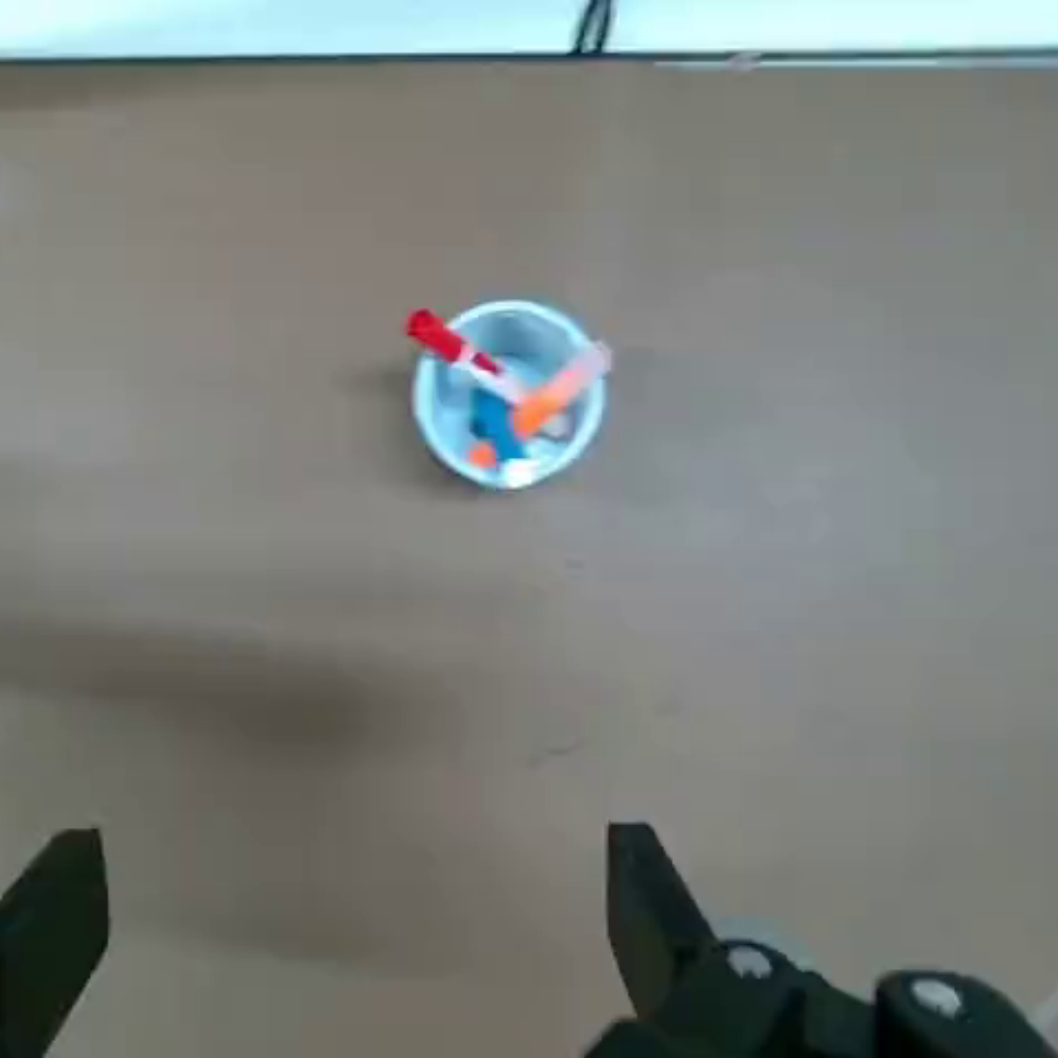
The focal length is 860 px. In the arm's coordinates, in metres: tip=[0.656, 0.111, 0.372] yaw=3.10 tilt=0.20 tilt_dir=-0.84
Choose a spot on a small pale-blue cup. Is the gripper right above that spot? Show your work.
Small pale-blue cup: pixel (448, 419)
Spot straight below the gripper: (483, 639)
Gap right in the image ≈ -0.013 m
Gap up in the image ≈ 0.122 m
Image right, in the arm's axes = (cos(yaw), sin(yaw)) = (cos(3.10), sin(3.10)) = (-0.999, 0.042)
Image up, in the arm's axes = (-sin(yaw), cos(yaw)) = (-0.042, -0.999)
Move = gap right × image right + gap up × image up = -0.013 × (-0.999, 0.042) + 0.122 × (-0.042, -0.999) = (0.008, -0.122) m
Goal = tip + move = (0.656, 0.111) + (0.008, -0.122) = (0.664, -0.011) m
Length of the move = √(0.008² + (-0.122)²) = 0.122 m
Lined up (within 0.02 m)? 0.122 ≥ 0.02, so no
